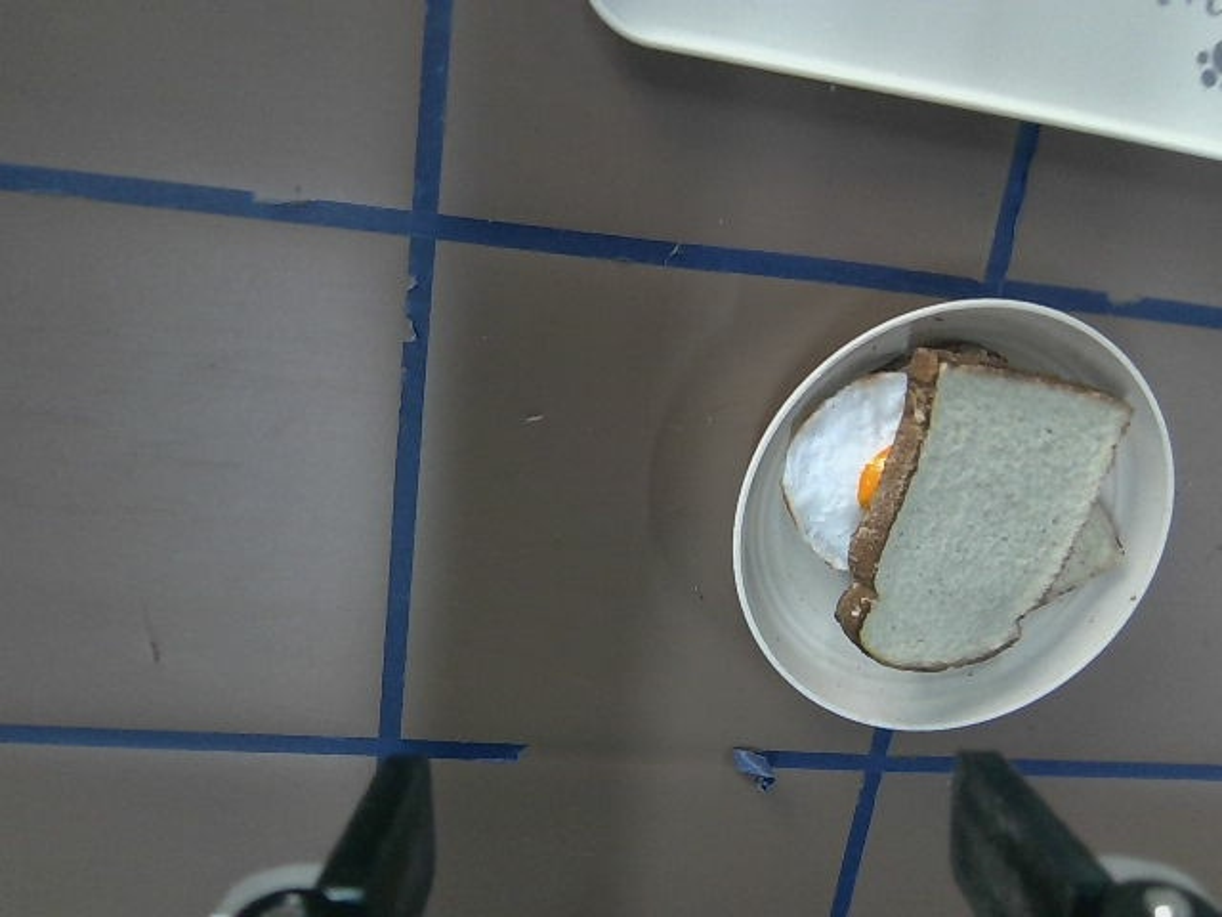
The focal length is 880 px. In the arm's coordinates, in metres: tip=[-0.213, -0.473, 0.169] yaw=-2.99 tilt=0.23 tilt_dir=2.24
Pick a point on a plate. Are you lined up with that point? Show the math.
Plate: pixel (791, 591)
Spot straight below the gripper: (592, 468)
Error right in the image ≈ 0.080 m
Error up in the image ≈ -0.056 m
Image right, in the arm's axes = (cos(yaw), sin(yaw)) = (cos(-2.99), sin(-2.99)) = (-0.989, -0.151)
Image up, in the arm's axes = (-sin(yaw), cos(yaw)) = (0.151, -0.989)
Move = error right × image right + error up × image up = 0.080 × (-0.989, -0.151) + (-0.056) × (0.151, -0.989) = (-0.088, 0.043) m
Goal = tip + move = (-0.213, -0.473) + (-0.088, 0.043) = (-0.301, -0.430) m
Length of the move = √((-0.088)² + 0.043²) = 0.098 m
Lined up (within 0.02 m)? 0.098 ≥ 0.02, so no
